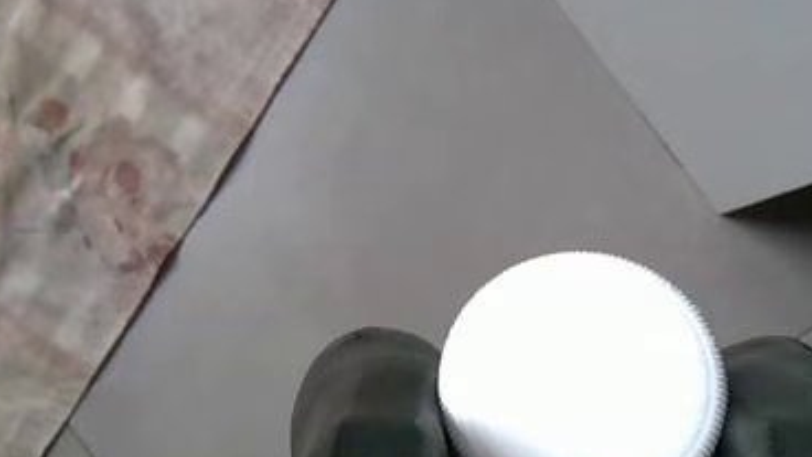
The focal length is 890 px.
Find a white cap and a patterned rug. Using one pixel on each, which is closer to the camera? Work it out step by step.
White cap: pixel (583, 396), depth ≈ 8.1 cm
Patterned rug: pixel (58, 9), depth ≈ 66.1 cm
Depths: 8.1 < 66.1
Answer: white cap
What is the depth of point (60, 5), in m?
0.661
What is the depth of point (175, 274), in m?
0.677
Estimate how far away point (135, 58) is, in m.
0.659
